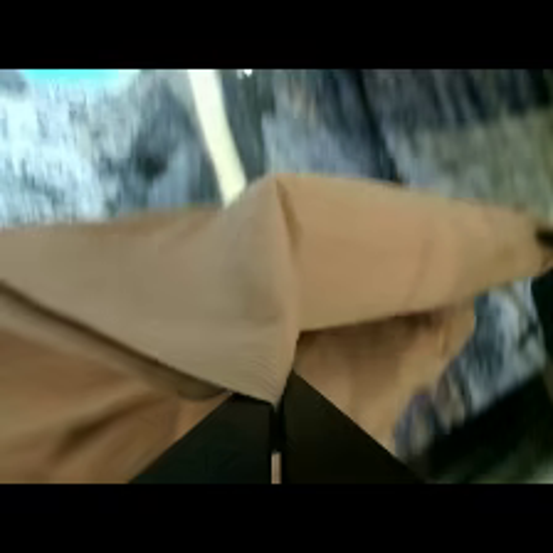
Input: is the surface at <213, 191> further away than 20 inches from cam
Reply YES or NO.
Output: NO
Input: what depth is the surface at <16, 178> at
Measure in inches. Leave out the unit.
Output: 11.5
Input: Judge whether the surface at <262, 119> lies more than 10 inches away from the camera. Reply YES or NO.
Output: YES
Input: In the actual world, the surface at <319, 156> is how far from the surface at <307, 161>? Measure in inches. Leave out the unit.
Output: 0.6
